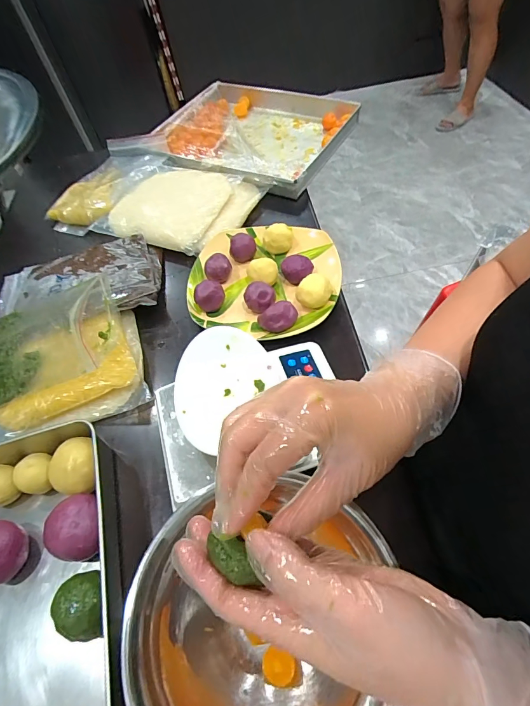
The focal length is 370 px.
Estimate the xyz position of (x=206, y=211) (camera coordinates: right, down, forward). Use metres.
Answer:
(-0.098, -0.239, 0.624)

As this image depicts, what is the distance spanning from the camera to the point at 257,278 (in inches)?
20.68

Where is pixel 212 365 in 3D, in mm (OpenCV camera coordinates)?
(-59, 14, 416)

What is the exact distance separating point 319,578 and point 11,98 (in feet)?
5.797

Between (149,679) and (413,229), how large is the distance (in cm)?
183.9

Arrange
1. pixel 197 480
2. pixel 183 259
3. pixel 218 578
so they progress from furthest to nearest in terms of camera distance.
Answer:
pixel 183 259, pixel 197 480, pixel 218 578

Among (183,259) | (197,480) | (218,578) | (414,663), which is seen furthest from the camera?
(183,259)

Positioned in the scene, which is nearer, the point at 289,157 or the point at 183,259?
the point at 183,259

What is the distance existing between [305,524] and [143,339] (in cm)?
39.1

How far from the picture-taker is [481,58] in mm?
2023

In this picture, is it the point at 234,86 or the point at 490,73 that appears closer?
the point at 234,86

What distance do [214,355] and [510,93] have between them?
270.3 cm

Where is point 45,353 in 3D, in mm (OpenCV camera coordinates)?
(-297, 1, 501)

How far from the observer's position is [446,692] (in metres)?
0.158

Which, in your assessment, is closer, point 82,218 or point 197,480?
point 197,480

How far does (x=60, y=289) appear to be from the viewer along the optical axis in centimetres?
55.8

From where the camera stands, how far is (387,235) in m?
1.690

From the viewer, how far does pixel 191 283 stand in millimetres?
557

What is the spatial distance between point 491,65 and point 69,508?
2791mm

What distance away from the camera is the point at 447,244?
1.650 m

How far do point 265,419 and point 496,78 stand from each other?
2762mm

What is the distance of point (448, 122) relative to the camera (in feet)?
7.054

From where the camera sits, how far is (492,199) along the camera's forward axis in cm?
178.1
